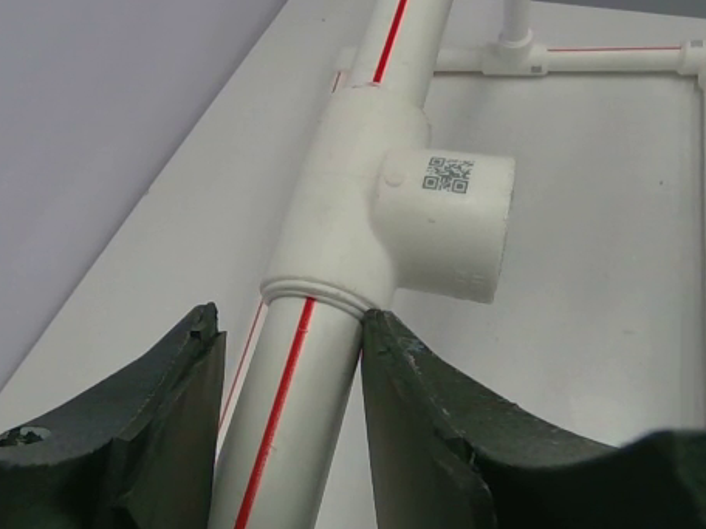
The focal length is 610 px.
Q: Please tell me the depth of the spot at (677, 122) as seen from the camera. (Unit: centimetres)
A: 54.1 centimetres
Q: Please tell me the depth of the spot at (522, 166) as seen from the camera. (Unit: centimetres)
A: 55.8 centimetres
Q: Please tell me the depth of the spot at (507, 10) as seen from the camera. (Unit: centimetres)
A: 55.4 centimetres
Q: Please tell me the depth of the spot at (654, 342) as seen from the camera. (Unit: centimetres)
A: 47.2 centimetres
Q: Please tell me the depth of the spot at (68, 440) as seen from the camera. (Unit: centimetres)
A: 6.9 centimetres
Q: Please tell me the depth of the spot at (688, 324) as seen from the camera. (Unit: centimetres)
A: 47.2 centimetres
